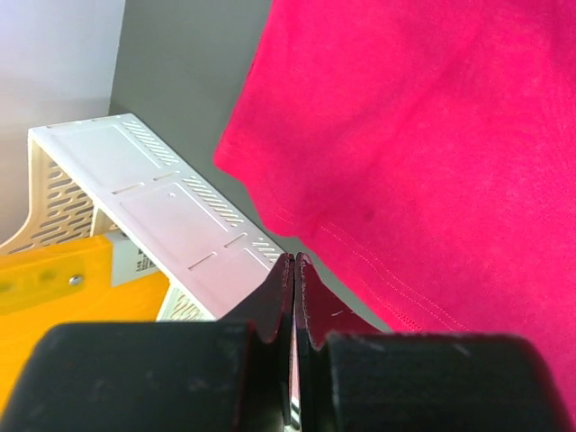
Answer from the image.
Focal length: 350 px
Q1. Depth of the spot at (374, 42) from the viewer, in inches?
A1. 7.5in

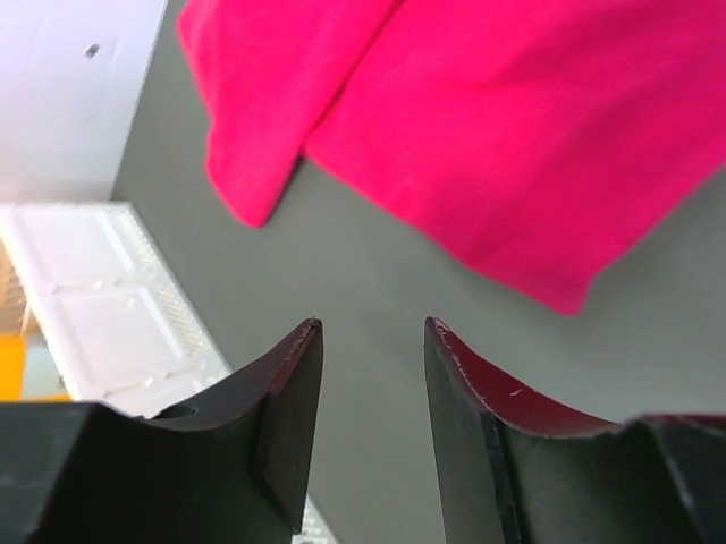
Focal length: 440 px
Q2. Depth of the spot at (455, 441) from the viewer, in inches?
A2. 3.5in

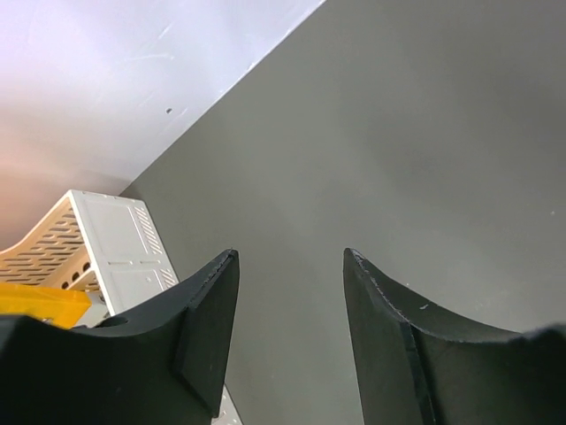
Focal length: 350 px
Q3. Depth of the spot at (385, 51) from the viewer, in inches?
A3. 11.8in

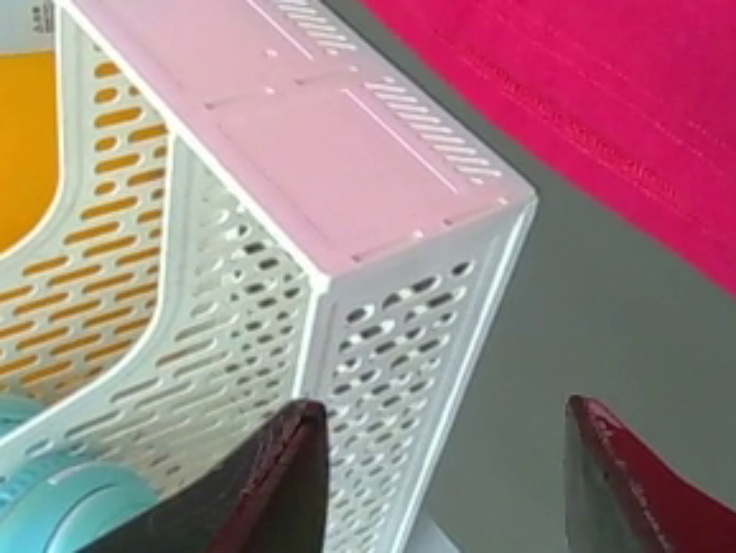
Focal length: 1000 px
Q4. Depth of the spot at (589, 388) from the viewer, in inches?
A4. 13.3in

